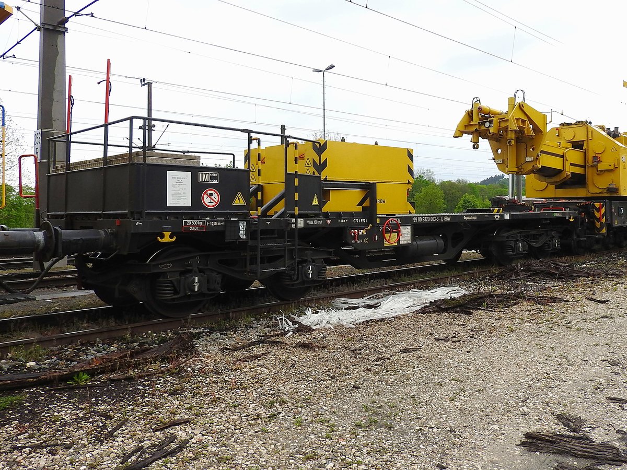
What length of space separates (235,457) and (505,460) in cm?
170

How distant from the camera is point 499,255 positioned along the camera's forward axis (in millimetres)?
11281

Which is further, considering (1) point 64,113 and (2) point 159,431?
(1) point 64,113

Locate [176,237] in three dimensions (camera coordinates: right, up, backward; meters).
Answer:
(-1.76, -0.03, -6.09)

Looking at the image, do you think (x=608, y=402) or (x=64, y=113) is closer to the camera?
(x=608, y=402)

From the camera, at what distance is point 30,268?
36.2 ft

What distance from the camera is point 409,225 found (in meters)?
8.44

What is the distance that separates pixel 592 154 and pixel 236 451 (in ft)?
45.6

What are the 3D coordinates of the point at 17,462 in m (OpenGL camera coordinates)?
(-1.83, -1.41, -2.92)

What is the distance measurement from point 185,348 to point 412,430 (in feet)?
8.95

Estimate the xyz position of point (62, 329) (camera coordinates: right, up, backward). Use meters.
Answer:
(-3.15, -1.19, -5.94)

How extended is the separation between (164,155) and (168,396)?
10.0 feet

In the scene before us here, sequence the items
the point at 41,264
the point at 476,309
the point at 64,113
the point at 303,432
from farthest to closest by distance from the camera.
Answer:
the point at 64,113, the point at 476,309, the point at 41,264, the point at 303,432

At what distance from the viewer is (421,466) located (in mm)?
2920

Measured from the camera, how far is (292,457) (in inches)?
118

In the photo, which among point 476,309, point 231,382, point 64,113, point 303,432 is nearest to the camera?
point 303,432

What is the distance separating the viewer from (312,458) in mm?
3004

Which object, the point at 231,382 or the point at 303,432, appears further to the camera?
the point at 231,382

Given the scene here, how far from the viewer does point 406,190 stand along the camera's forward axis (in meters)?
8.84

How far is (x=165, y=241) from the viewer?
5668 mm

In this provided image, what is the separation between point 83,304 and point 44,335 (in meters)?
1.80

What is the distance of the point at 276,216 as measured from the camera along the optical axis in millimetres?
6758

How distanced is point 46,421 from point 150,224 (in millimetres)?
2429
